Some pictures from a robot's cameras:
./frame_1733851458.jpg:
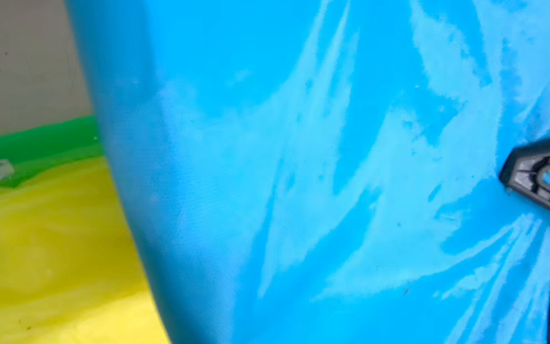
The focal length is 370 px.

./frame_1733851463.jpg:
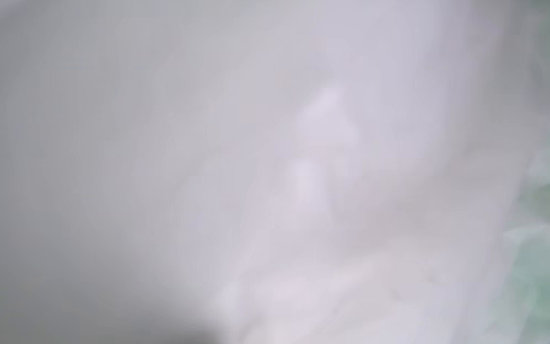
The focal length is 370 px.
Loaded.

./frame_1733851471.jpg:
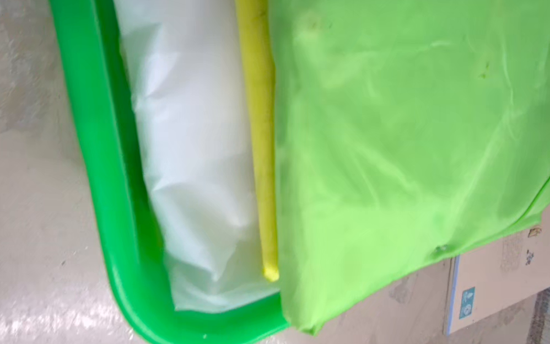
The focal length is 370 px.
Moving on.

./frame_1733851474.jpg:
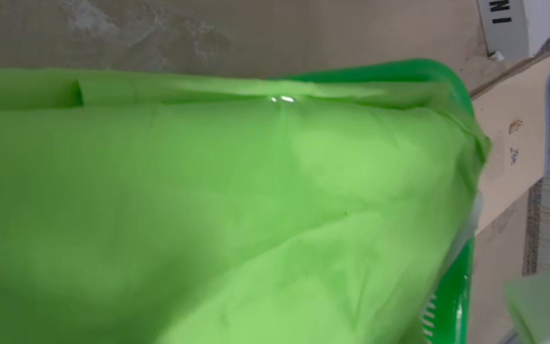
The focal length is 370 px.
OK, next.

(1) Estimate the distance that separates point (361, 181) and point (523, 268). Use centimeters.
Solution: 59.7
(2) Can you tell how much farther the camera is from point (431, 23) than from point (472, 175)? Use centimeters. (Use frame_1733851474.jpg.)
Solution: 15.9
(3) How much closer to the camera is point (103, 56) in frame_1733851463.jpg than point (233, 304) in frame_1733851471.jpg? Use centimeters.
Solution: 13.7
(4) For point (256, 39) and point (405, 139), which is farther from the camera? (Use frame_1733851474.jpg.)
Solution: point (256, 39)
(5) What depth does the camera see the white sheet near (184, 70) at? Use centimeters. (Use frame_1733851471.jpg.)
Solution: 17.8
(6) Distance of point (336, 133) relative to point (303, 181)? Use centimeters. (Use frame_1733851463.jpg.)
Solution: 1.5
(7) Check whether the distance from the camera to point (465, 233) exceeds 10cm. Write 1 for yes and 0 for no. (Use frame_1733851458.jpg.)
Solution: 1
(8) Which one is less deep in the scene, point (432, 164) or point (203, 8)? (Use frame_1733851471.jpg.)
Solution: point (203, 8)
